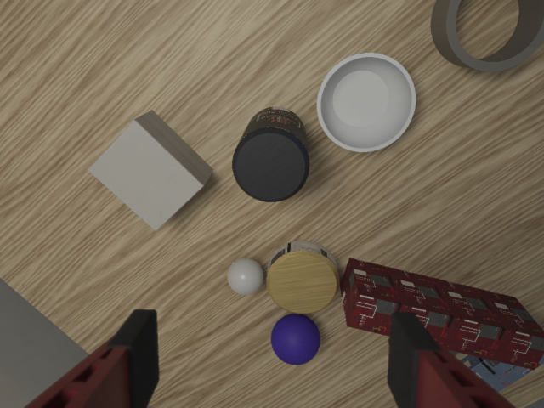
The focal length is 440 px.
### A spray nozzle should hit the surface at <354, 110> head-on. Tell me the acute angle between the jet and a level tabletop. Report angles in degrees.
90 degrees

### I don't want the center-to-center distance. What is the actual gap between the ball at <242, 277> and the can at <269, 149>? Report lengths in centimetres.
11.3 centimeters

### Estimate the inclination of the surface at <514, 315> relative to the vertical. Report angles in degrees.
0 degrees

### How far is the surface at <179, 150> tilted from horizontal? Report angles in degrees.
90 degrees

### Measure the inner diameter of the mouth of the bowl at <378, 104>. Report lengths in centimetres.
8.7 centimeters

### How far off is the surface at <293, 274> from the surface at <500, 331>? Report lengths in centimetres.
22.5 centimeters

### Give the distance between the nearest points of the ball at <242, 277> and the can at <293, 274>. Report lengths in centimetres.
0.4 centimeters

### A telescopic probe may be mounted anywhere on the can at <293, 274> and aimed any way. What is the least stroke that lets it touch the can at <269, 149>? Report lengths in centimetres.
9.3 centimeters

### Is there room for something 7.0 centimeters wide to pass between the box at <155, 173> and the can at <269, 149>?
no

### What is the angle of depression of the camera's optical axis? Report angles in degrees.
69 degrees

